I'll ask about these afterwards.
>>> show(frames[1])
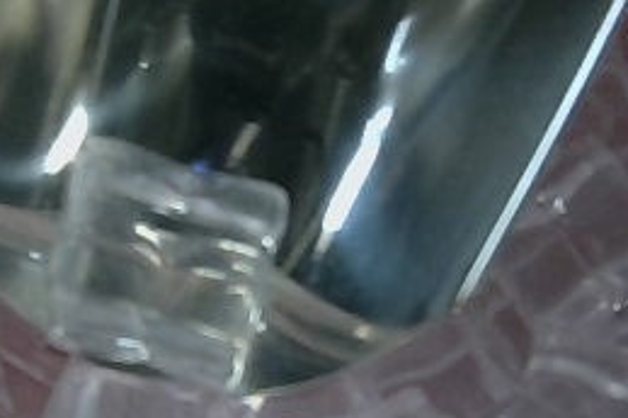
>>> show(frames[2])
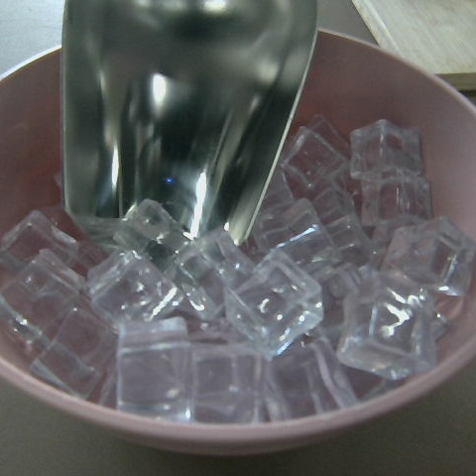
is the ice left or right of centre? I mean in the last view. right
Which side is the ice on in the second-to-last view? left
